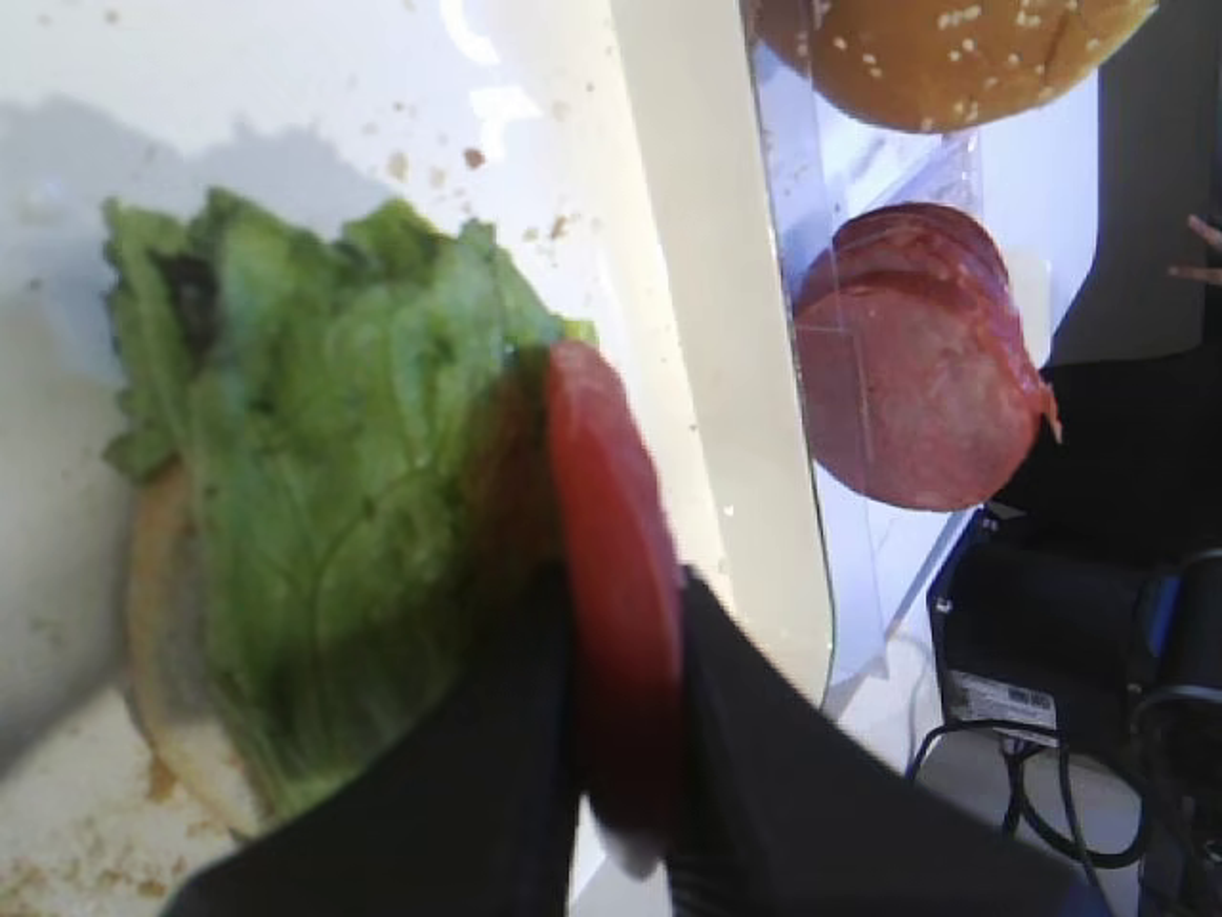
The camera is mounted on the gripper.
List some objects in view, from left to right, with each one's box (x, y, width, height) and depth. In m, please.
- white tray: [0, 0, 831, 917], 0.190 m
- green lettuce leaf: [107, 191, 481, 627], 0.102 m
- sesame burger bun: [126, 464, 141, 373], 0.117 m
- sesame burger bun: [748, 0, 409, 132], 0.195 m
- salami slice: [800, 206, 210, 103], 0.226 m
- black electronic device: [928, 510, 294, 392], 0.448 m

